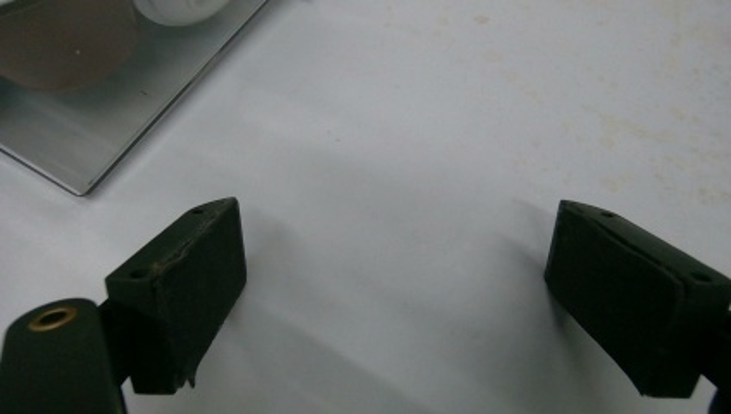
Say the depth of the bare white tabletop near (388, 111). [cm] Round it. 17 cm
